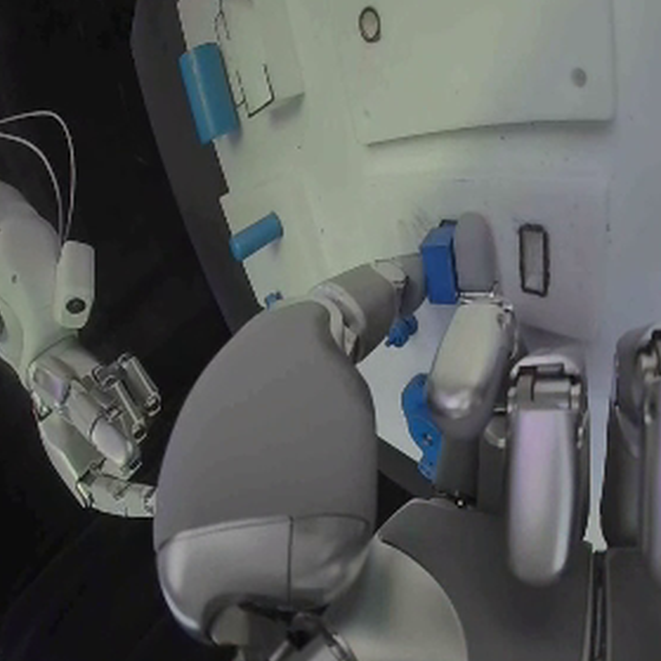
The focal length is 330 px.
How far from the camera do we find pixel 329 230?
0.21 metres

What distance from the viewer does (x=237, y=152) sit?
0.901 ft

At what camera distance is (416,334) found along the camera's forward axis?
0.20 meters

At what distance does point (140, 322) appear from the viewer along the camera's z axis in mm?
939

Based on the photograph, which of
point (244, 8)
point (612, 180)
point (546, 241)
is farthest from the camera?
point (244, 8)

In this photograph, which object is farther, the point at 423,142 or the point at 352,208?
the point at 352,208

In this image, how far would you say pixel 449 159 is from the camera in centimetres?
11.9

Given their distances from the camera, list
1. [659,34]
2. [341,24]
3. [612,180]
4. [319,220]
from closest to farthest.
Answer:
1. [659,34]
2. [612,180]
3. [341,24]
4. [319,220]

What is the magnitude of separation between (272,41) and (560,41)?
148 millimetres

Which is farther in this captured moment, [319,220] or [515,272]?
[319,220]

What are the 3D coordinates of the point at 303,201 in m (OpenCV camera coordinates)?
(-0.021, -0.070, 0.218)

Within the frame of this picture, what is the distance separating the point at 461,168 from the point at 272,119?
0.484 ft

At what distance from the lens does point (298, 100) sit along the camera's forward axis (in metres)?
0.18

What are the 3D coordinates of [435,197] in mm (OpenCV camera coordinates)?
(44, -47, 129)

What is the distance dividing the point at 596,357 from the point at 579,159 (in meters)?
0.07

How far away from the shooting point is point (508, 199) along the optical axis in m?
0.10

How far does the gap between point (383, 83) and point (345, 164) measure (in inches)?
2.11

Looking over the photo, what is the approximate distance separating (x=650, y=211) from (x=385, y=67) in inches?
4.36

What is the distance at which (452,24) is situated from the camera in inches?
3.38

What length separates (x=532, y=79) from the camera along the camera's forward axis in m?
0.07

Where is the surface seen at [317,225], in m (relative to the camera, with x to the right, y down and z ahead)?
(-0.010, -0.058, 0.222)

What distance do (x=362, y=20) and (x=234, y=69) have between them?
0.13 m

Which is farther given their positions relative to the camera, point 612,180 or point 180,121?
point 180,121
